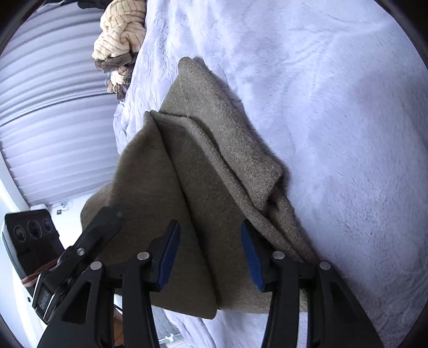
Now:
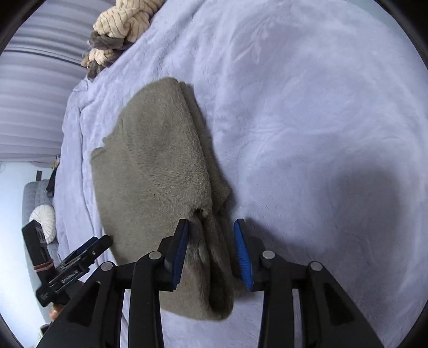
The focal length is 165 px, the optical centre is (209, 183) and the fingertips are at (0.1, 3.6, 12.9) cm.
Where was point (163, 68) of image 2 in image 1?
[168, 54]
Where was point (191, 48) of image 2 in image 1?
[181, 21]
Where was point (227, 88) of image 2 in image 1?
[227, 27]
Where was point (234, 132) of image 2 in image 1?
[264, 74]
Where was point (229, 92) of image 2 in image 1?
[231, 29]
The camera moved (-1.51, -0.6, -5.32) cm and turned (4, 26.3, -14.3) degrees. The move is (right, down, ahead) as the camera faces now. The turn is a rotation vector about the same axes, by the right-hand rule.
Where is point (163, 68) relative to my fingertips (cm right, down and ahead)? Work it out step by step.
Match in image 1: (168, 54)
Lens distortion: too large to triangulate
Estimated depth ≈ 20.3 cm
Right of the camera ≈ -7.1 cm
Down from the camera ≈ -17.8 cm
Offset = (right, down, depth) − fingertips = (-7.1, -17.8, 20.3) − (0.1, 3.6, 12.9) = (-7.2, -21.4, 7.4) cm
If I closed now, would that point be between the fingertips? no
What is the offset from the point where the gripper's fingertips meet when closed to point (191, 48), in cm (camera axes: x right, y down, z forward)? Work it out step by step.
Match in image 1: (181, 21)
Lens distortion: too large to triangulate
Estimated depth ≈ 16.9 cm
Right of the camera ≈ -2.4 cm
Down from the camera ≈ -18.4 cm
Offset = (right, down, depth) − fingertips = (-2.4, -18.4, 16.9) − (0.1, 3.6, 12.9) = (-2.5, -22.0, 4.0) cm
If I closed now, would that point be between the fingertips? no
